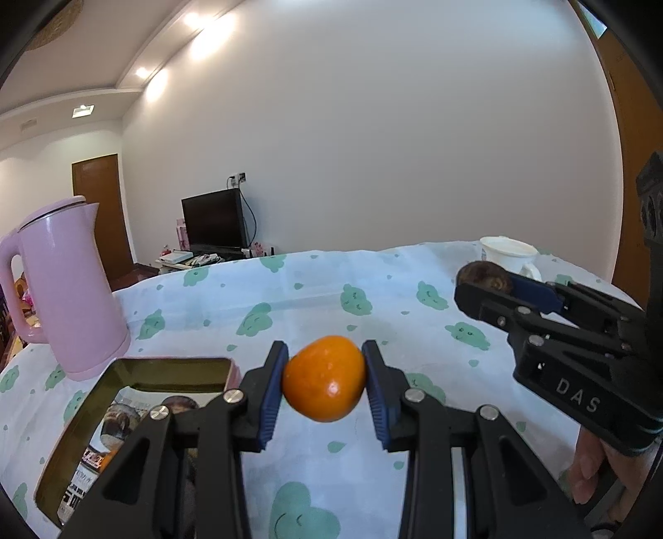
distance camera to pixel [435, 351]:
10.1 inches
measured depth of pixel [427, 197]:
46.2 inches
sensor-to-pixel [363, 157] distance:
49.2 inches
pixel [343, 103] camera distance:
46.1 inches
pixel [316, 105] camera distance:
48.9 inches
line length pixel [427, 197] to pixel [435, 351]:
44.3 inches
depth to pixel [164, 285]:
14.2 inches
